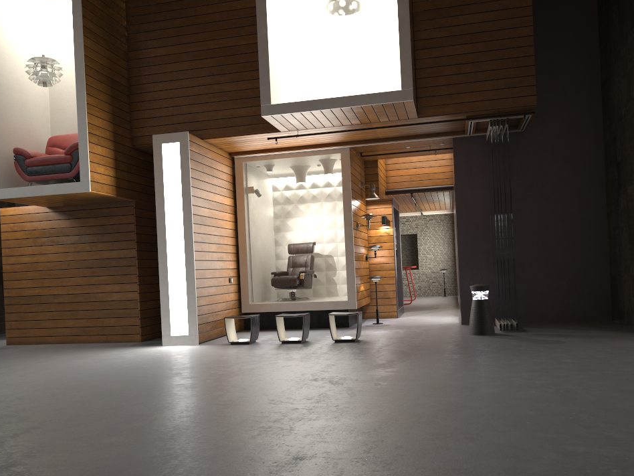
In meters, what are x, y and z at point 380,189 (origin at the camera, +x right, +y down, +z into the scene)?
(1.24, -0.95, 11.67)

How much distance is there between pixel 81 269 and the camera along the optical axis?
9523mm

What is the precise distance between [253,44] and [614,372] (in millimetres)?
6691

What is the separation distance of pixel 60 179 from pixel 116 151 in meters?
0.89

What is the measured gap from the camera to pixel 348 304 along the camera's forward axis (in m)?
9.80

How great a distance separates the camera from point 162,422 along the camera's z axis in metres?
4.03

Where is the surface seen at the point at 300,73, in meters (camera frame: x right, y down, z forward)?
(-0.26, -2.62, 9.65)

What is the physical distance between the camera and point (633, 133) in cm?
768

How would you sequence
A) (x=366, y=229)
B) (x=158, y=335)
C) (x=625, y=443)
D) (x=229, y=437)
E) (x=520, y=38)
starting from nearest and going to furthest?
(x=625, y=443) → (x=229, y=437) → (x=520, y=38) → (x=158, y=335) → (x=366, y=229)

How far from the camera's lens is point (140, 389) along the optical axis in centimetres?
525

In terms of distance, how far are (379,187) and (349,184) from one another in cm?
184

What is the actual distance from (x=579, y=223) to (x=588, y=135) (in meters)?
1.36

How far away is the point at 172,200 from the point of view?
868 cm

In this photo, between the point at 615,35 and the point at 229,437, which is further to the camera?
the point at 615,35

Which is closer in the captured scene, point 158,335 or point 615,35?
point 615,35

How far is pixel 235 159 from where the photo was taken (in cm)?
1035

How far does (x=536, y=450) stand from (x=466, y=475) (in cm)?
55

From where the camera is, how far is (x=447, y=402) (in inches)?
165

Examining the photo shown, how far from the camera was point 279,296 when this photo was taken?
11.8 meters

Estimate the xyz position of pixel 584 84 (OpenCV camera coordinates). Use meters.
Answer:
(4.15, -2.37, 9.26)

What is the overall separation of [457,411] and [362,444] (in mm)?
944

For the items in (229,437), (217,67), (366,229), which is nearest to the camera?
(229,437)

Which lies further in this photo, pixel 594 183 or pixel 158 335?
pixel 158 335
